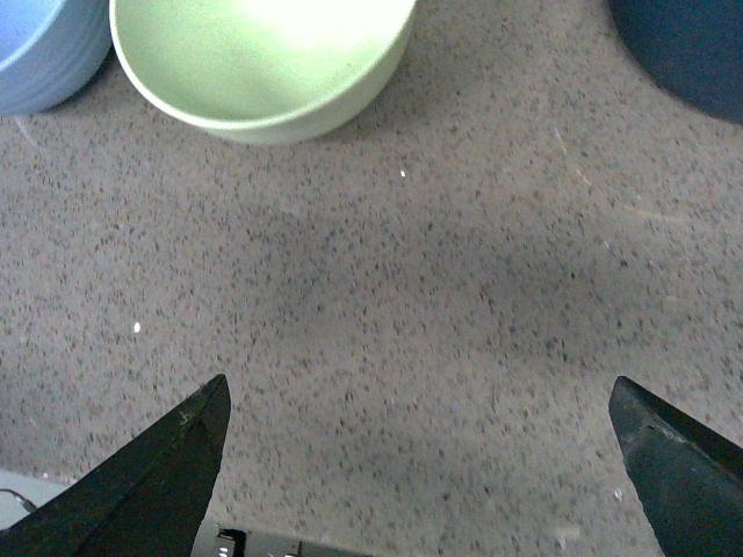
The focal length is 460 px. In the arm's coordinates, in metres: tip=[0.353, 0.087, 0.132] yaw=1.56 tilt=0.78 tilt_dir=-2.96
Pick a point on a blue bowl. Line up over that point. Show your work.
Blue bowl: at (55, 41)
Where the gripper would land: (432, 392)
Gap right in the picture ~ -0.168 m
Gap up in the picture ~ 0.154 m
Picture right, in the arm's axes = (cos(yaw), sin(yaw)) = (cos(1.56), sin(1.56)) = (0.011, 1.000)
Picture up, in the arm's axes = (-sin(yaw), cos(yaw)) = (-1.000, 0.011)
Move = gap right * picture right + gap up * picture up = -0.168 * (0.011, 1.000) + 0.154 * (-1.000, 0.011) = (-0.156, -0.166) m
Target = tip + move = (0.353, 0.087) + (-0.156, -0.166) = (0.197, -0.079) m
Distance to move = sqrt((-0.156)**2 + (-0.166)**2) = 0.228 m
Lined up before moving (within 0.02 m)? 0.228 >= 0.02, so no
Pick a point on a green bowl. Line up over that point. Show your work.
Green bowl: at (261, 72)
Where the gripper would land: (432, 392)
Gap right in the picture ~ -0.088 m
Gap up in the picture ~ 0.165 m
Picture right, in the arm's axes = (cos(yaw), sin(yaw)) = (cos(1.56), sin(1.56)) = (0.011, 1.000)
Picture up, in the arm's axes = (-sin(yaw), cos(yaw)) = (-1.000, 0.011)
Move = gap right * picture right + gap up * picture up = -0.088 * (0.011, 1.000) + 0.165 * (-1.000, 0.011) = (-0.166, -0.086) m
Target = tip + move = (0.353, 0.087) + (-0.166, -0.086) = (0.187, 0.001) m
Distance to move = sqrt((-0.166)**2 + (-0.086)**2) = 0.187 m
Lined up before moving (within 0.02 m)? 0.187 >= 0.02, so no
